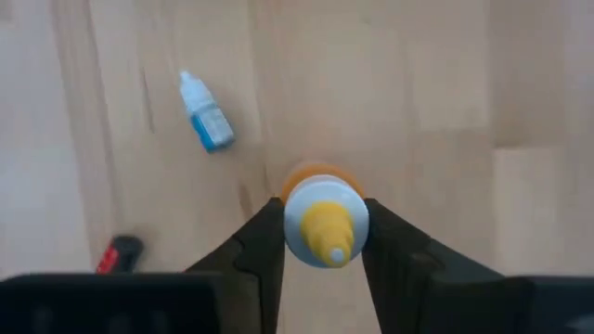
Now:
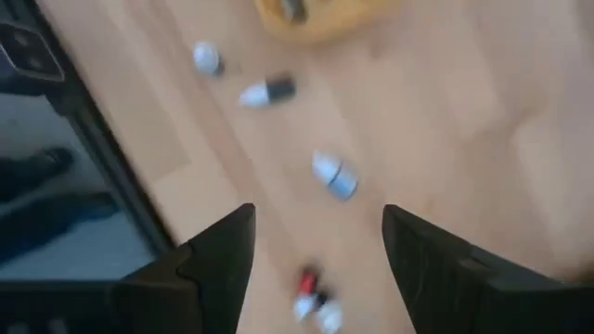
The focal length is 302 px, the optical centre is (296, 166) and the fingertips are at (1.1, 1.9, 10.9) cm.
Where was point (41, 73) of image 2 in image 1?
out of view
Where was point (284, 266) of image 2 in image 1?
[97, 230]
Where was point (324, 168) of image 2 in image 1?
[191, 94]
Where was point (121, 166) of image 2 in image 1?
out of view
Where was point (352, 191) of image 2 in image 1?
[225, 141]
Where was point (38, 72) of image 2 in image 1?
out of view
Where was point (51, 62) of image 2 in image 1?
out of view
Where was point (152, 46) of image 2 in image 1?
out of view
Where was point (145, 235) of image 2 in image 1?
out of view
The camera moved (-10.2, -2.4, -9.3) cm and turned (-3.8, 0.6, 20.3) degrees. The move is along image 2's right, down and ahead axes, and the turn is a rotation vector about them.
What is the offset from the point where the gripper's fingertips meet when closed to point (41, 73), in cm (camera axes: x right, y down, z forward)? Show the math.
Same point in image 1: out of view, so can't triangulate
Estimated depth ~ 22.5 cm
Right of the camera ~ -19.3 cm
Down from the camera ~ -7.0 cm
Offset = (right, down, depth) - fingertips = (-19.3, -7.0, 22.5) - (1.1, 1.9, 10.9) = (-20.4, -8.9, 11.6) cm
Between the fingers? no
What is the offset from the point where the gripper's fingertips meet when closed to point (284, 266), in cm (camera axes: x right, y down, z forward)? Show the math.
Same point in image 1: (97, 230)
Lens distortion: small
Corrected for the turn = (97, 230) rotated by (3.8, -0.6, -20.3) degrees = (127, 275)
Shift in x = 127 - 284 = -157 px
Pixels from centre = 127 - 296 = -169 px
Depth = (focal length * move right - pixels from centre * move ahead) / shift = (302 * (-10.2) - (-169) * (-9.3)) / (-157) = (-3080.4 - 1571.7) / (-157) = -4652.1 / (-157) = 29.6 cm
Right of the camera = (x - centre x) * depth / focal length = (284 - 296) * 29.6 / 302 = -1.2 cm
Down from the camera = (y - centre y) * depth / focal length = (266 - 166) * 29.6 / 302 = 9.8 cm
Offset = (right, down, depth) - fingertips = (-1.2, 9.8, 29.6) - (1.1, 1.9, 10.9) = (-2.3, 7.9, 18.7) cm
Between the fingers? no
